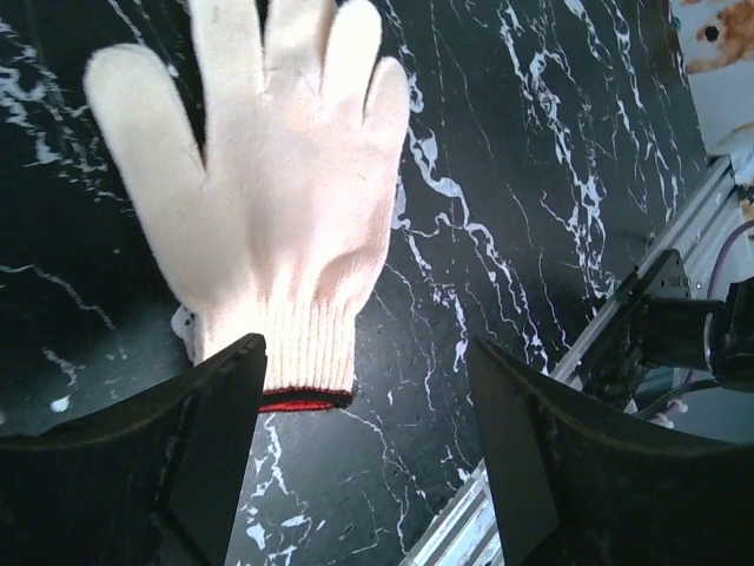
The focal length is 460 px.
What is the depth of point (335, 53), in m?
0.229
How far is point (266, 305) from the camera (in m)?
0.211
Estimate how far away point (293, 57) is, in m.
0.220
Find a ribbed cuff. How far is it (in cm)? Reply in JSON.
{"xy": [310, 341], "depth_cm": 22.0}
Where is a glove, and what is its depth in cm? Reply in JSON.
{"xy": [268, 230], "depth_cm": 20.9}
